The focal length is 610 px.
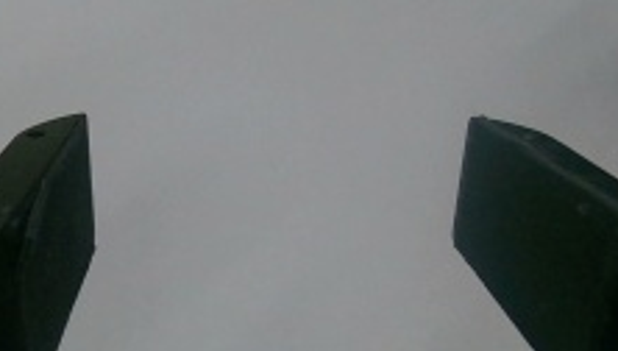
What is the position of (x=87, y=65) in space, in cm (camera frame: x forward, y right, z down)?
(25.0, -9.6, -4.8)

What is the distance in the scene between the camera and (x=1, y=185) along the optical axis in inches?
2.92

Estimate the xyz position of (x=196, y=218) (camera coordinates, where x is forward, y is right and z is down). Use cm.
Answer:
(22.6, -4.3, 1.6)

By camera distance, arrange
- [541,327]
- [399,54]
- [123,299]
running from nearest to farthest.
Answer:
[541,327]
[123,299]
[399,54]

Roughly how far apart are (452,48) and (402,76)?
1.57 inches

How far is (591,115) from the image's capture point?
12.73 inches

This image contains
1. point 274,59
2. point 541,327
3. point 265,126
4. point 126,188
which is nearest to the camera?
point 541,327

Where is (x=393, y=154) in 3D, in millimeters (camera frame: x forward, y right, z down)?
(272, 36, -9)

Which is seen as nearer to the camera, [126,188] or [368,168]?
[126,188]

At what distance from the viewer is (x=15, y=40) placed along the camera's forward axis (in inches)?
9.66

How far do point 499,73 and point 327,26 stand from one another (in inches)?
3.58

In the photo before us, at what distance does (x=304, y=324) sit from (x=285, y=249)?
2.9 cm

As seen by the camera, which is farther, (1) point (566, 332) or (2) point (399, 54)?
(2) point (399, 54)

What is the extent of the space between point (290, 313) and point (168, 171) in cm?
7.2

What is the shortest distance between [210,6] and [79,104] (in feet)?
0.287

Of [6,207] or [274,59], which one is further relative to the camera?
[274,59]

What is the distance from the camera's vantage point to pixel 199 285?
0.212 metres

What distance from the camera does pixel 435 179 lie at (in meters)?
0.271

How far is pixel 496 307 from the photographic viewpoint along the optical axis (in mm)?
245

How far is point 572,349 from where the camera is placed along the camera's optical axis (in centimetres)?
8.5

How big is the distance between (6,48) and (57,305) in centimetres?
20.0

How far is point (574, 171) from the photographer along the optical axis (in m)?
0.088

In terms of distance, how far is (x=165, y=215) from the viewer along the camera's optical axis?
0.222m
